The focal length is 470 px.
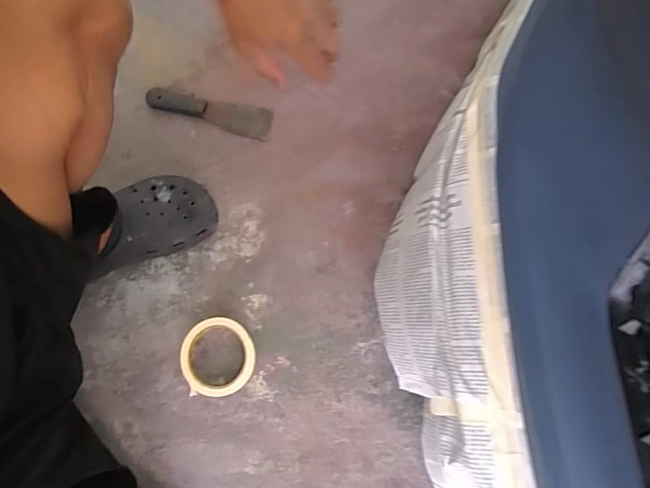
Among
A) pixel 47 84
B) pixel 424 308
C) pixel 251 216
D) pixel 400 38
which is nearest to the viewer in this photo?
pixel 47 84

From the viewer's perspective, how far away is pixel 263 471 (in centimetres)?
59.3

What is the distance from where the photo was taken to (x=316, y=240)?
2.194 ft

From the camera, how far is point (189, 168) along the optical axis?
69.0 centimetres

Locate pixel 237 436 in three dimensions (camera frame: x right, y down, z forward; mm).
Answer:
(-116, 251, 602)

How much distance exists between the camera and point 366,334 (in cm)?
64.1

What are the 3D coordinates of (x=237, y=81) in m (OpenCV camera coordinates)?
(-0.139, -0.256, 0.718)

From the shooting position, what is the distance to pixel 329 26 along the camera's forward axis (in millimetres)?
445

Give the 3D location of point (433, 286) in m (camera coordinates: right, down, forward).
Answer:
(0.108, 0.043, 0.488)

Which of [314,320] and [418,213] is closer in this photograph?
[418,213]

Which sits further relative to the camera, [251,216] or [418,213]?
[251,216]

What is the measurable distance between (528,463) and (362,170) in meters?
0.420

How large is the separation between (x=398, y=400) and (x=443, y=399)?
14.4cm

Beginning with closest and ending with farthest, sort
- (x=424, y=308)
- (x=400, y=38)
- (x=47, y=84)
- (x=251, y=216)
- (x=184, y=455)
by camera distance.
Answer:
(x=47, y=84), (x=424, y=308), (x=184, y=455), (x=251, y=216), (x=400, y=38)

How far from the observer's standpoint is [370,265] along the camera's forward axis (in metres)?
0.659

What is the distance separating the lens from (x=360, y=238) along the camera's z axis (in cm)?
66.9

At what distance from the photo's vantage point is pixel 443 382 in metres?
0.480

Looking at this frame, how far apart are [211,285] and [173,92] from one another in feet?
1.025

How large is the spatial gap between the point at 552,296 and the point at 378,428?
29.8cm

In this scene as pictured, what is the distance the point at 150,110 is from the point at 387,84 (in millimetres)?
378

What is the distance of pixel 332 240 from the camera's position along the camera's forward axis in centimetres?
66.9

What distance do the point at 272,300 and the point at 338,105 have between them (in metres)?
0.318

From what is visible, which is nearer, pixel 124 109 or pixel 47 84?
pixel 47 84
